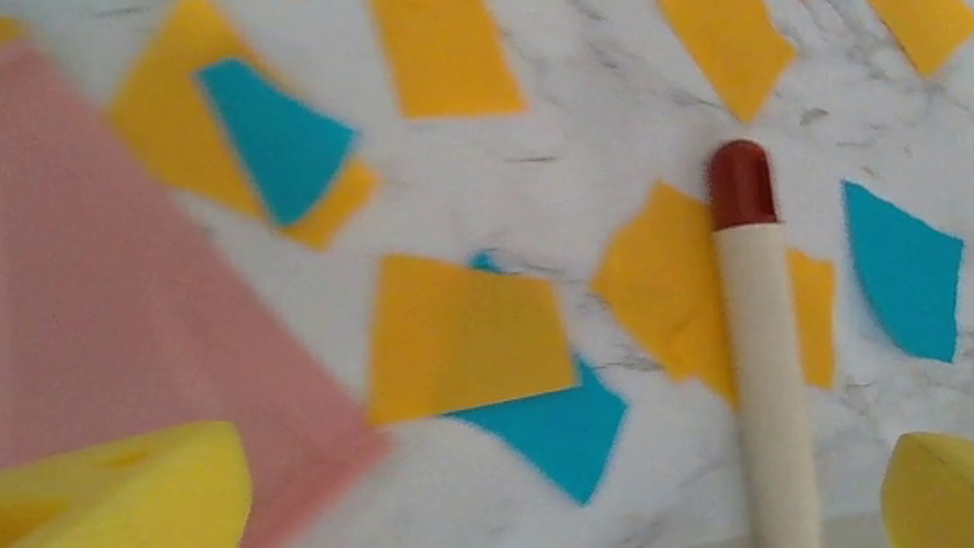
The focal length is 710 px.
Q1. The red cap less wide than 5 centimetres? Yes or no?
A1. Yes.

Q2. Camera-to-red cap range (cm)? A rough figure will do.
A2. ~24 centimetres.

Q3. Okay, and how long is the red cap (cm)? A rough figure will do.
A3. ~3 centimetres.

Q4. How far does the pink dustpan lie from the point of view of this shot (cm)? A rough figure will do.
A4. ~19 centimetres.

